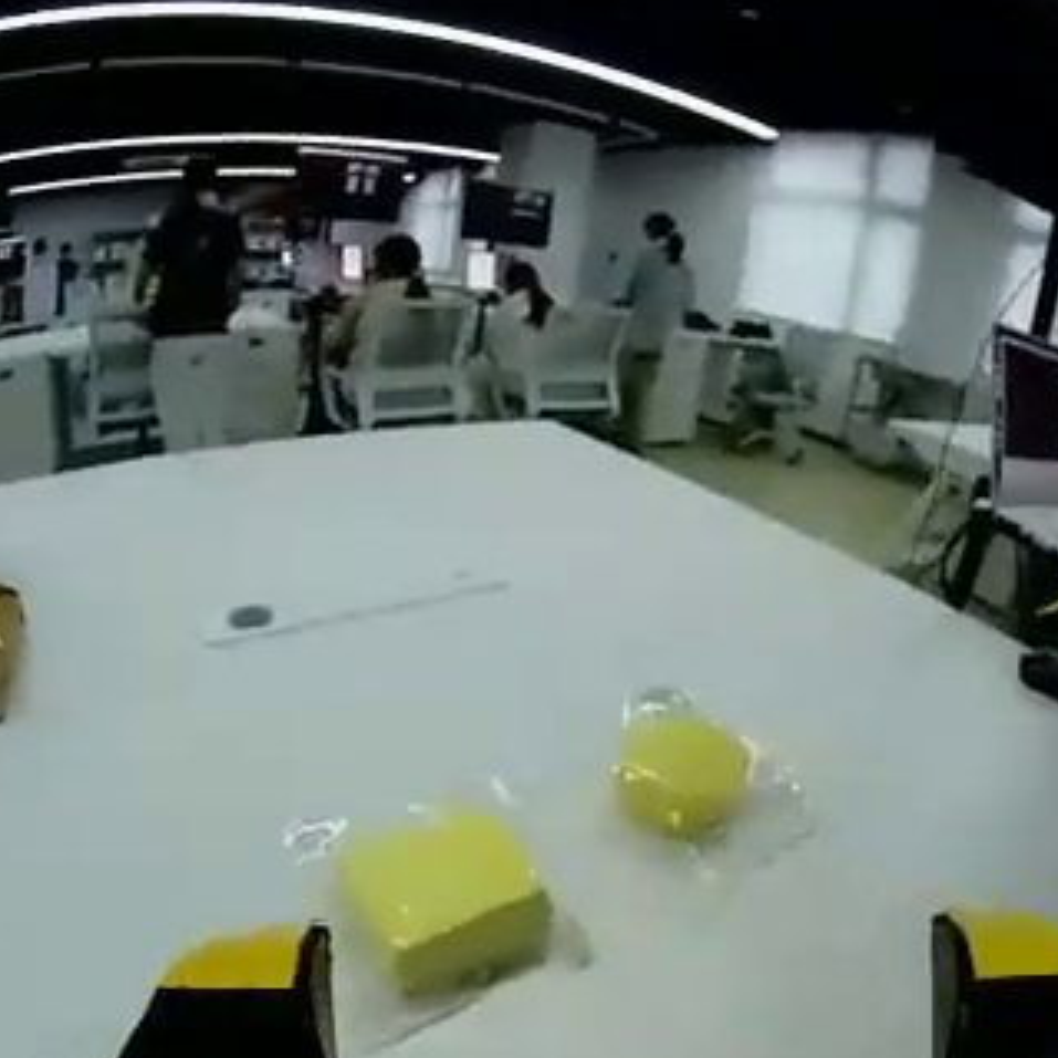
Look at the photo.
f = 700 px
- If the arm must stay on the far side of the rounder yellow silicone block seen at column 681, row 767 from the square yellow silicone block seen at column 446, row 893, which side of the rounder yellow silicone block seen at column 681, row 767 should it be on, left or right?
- Right
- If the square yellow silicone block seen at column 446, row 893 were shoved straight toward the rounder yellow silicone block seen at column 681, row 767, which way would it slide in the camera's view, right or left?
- Right
